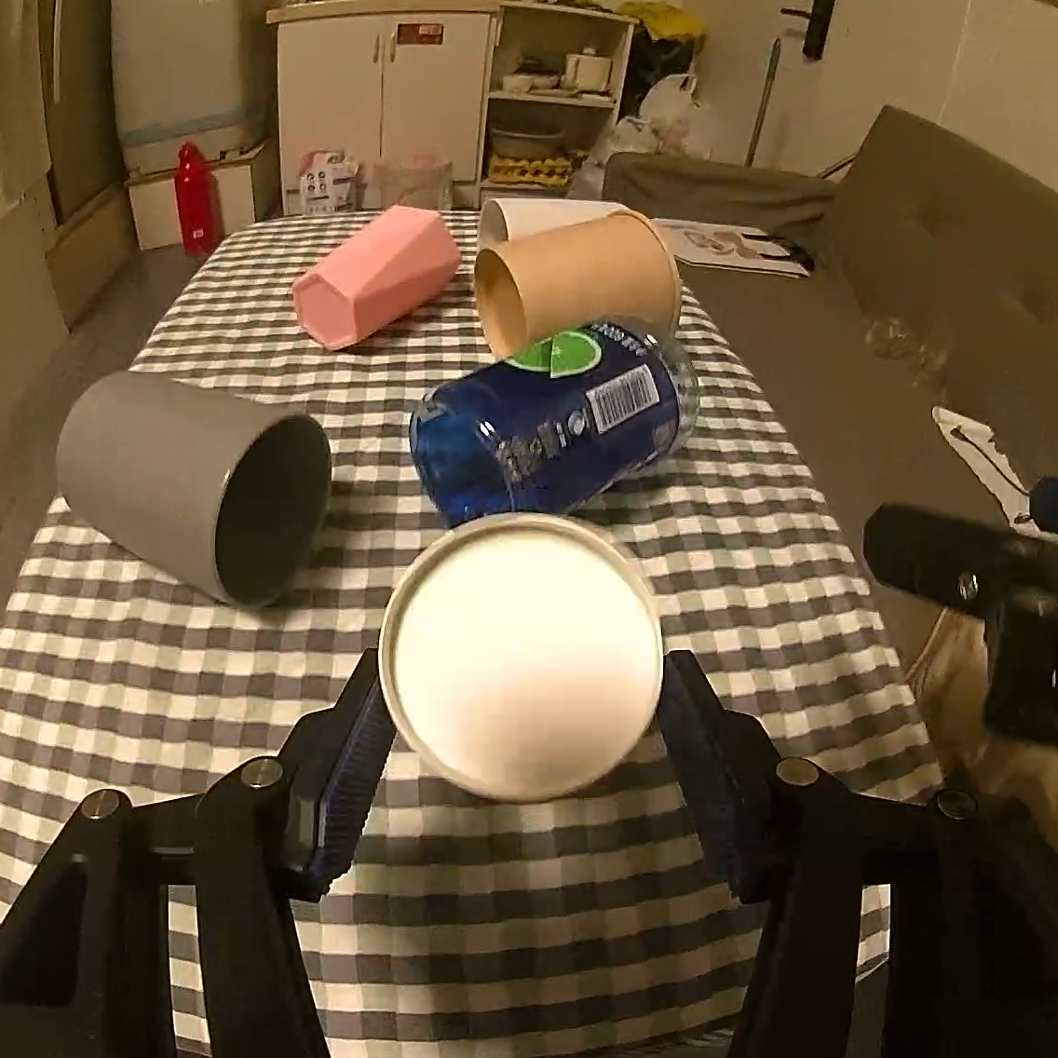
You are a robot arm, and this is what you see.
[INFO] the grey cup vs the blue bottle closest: grey cup
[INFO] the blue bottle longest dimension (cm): 11.8
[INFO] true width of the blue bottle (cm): 5.9
